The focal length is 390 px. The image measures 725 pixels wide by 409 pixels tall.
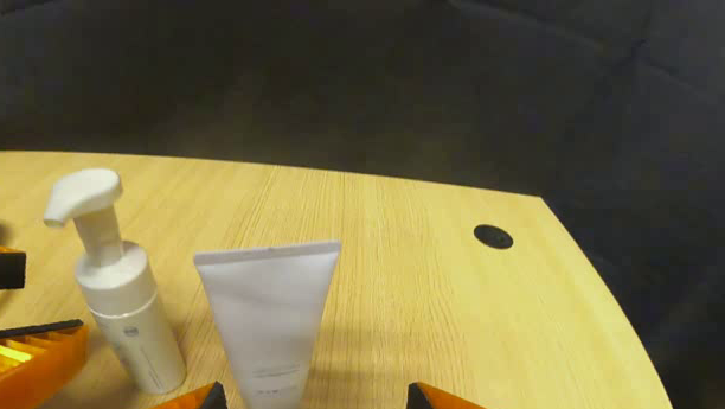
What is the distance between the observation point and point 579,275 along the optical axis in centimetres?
41.7

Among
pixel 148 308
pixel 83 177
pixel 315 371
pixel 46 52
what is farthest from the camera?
pixel 46 52

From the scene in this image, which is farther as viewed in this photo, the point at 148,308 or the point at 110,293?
the point at 148,308

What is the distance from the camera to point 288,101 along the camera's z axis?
19.22 inches

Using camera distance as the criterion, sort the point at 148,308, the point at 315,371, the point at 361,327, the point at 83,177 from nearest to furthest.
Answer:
the point at 83,177 < the point at 148,308 < the point at 315,371 < the point at 361,327

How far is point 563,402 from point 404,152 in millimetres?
418

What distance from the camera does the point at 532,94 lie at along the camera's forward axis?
0.478 meters

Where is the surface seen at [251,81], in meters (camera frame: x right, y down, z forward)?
(-0.142, -0.189, 0.464)

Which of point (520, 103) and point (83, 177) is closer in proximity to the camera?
point (83, 177)

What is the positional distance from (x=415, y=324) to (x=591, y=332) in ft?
0.669

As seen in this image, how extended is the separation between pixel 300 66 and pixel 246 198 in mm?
206

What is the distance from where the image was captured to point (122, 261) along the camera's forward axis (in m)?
0.154

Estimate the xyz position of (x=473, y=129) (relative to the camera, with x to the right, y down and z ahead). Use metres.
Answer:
(0.161, -0.122, 0.518)

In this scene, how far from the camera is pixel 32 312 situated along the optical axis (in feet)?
0.794

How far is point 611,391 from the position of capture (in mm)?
261

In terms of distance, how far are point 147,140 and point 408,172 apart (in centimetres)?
41.0

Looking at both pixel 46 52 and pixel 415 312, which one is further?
pixel 46 52

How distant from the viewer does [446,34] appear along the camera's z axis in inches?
16.79

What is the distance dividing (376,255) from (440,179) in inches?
8.97

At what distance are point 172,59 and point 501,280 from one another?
0.517 meters

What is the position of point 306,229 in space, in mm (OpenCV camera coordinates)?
(-64, 32, 430)

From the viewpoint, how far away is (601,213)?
0.616 m

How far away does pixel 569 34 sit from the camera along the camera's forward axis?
1.361 feet
